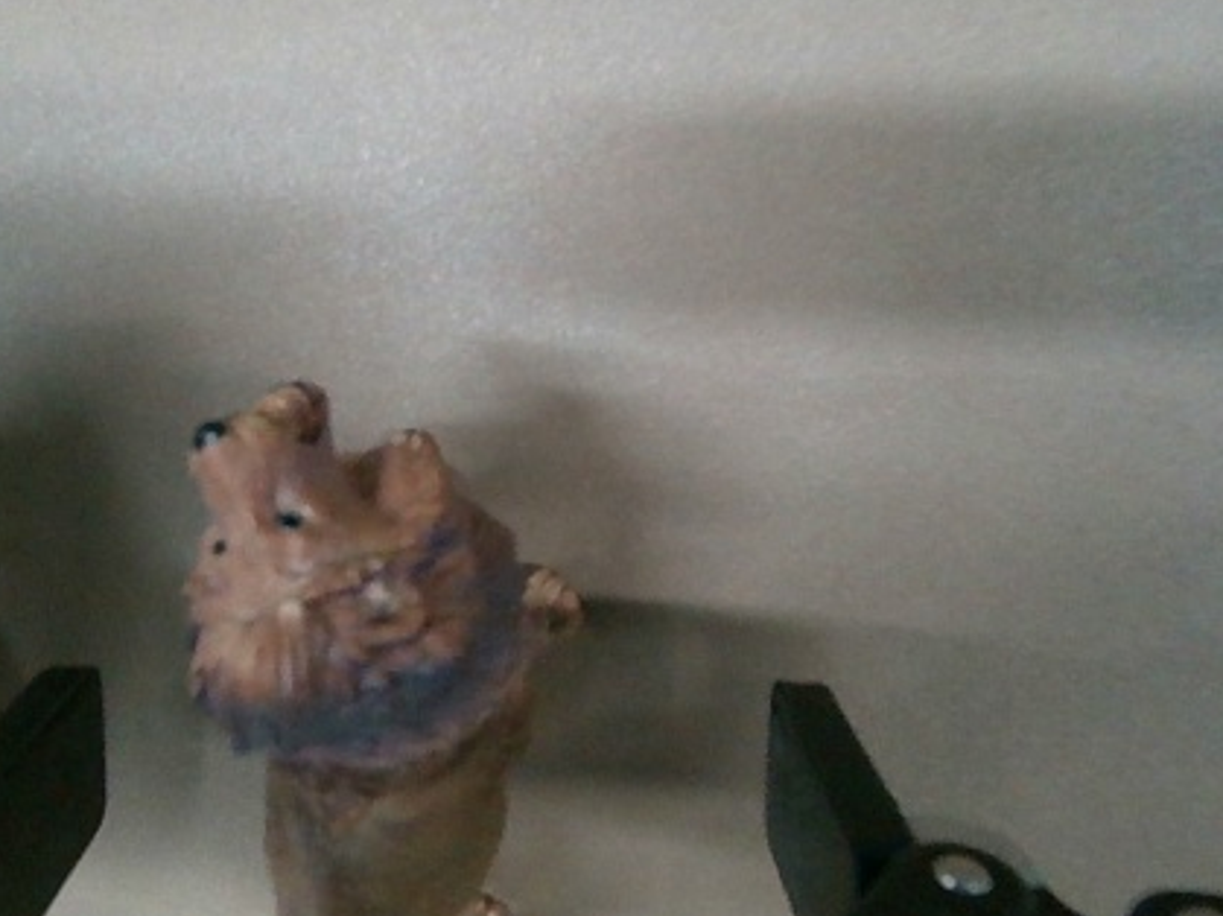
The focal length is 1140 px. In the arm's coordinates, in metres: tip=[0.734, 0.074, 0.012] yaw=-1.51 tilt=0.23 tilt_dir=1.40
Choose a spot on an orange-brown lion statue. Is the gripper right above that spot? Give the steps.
Orange-brown lion statue: at (360, 672)
Going straight down, the gripper lands at: (437, 746)
Gap right in the image ~ 0.010 m (as if seen from straight overhead; perspective puts the point's pixel left of the landing spot)
Gap up in the image ~ 0.031 m
Image right, in the arm's axes = (cos(yaw), sin(yaw)) = (cos(-1.51), sin(-1.51)) = (0.061, -0.998)
Image up, in the arm's axes = (-sin(yaw), cos(yaw)) = (0.998, 0.061)
Move = gap right * image right + gap up * image up = 0.010 * (0.061, -0.998) + 0.031 * (0.998, 0.061) = (0.032, -0.008) m
Goal = tip + move = (0.734, 0.074) + (0.032, -0.008) = (0.766, 0.066) m
Distance to move = sqrt(0.032**2 + (-0.008)**2) = 0.033 m
Lined up (within 0.02 m)? 0.033 >= 0.02, so no
